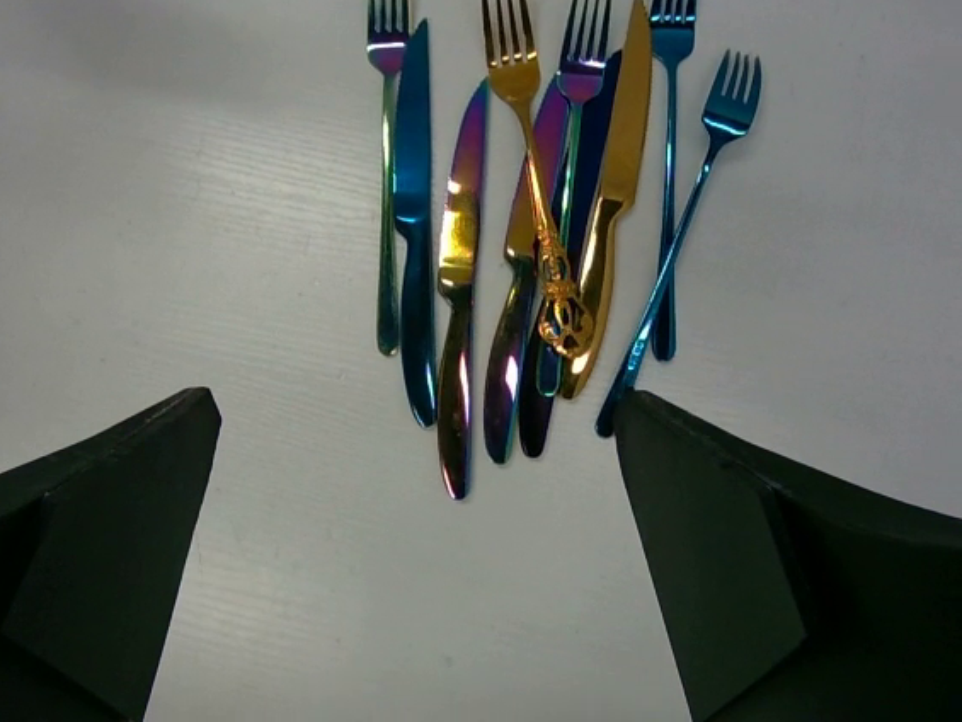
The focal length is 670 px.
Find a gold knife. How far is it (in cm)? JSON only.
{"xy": [624, 152], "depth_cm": 33.8}
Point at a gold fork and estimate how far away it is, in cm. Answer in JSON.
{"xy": [566, 326], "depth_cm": 32.2}
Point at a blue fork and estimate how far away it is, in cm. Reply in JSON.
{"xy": [673, 19], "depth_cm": 34.7}
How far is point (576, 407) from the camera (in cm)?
32.9
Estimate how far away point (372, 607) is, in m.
0.325
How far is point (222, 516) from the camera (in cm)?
33.6
